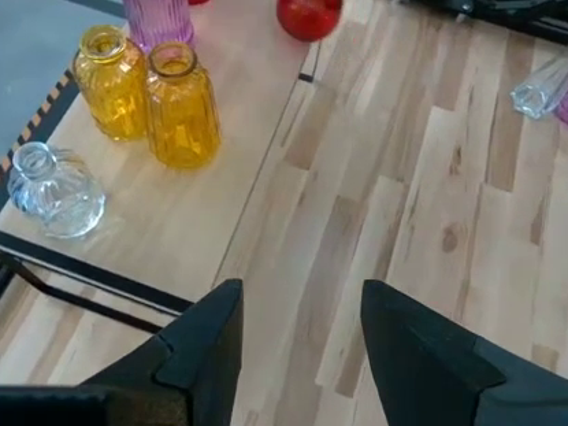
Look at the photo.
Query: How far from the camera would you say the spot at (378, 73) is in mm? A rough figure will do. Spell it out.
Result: Six hundred seventy-seven millimetres
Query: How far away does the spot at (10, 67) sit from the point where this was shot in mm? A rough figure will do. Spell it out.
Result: One thousand six hundred twenty-two millimetres
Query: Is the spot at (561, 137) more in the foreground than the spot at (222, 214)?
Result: No
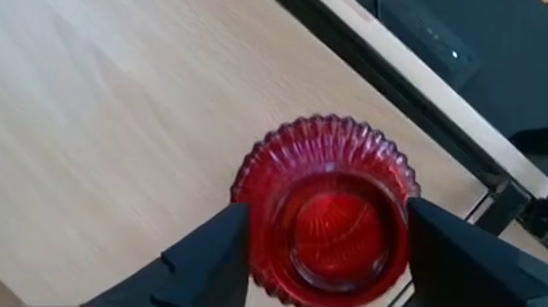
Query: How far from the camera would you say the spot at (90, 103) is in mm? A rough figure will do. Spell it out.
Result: Two hundred twenty-two millimetres
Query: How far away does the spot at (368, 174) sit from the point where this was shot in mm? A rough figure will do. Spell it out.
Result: One hundred seven millimetres
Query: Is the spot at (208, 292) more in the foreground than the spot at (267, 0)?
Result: Yes
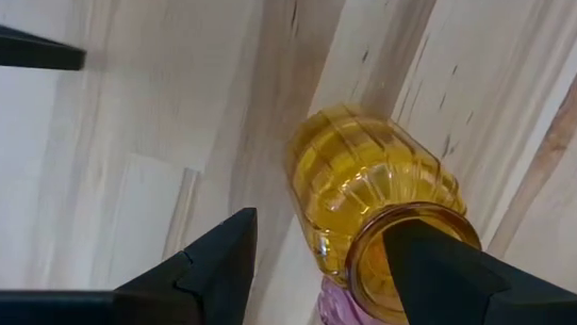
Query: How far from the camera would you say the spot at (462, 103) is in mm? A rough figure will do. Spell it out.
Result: One hundred eighty-seven millimetres
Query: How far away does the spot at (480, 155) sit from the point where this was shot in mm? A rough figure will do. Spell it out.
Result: One hundred ninety-four millimetres
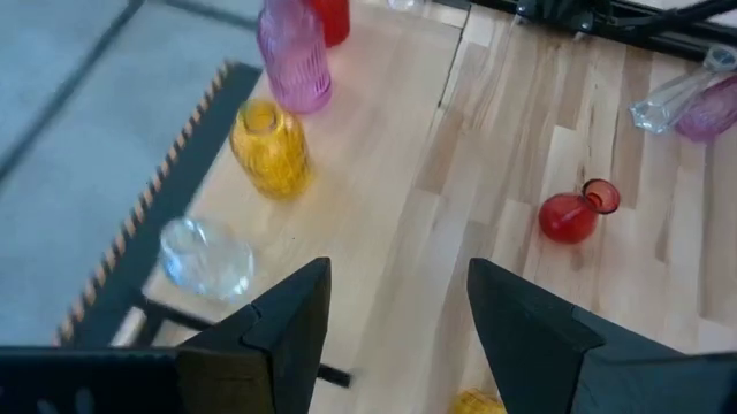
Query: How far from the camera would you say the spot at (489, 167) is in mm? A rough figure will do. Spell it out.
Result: Five hundred forty-three millimetres
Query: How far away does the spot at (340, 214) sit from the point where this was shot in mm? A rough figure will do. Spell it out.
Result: Three hundred fifty-seven millimetres
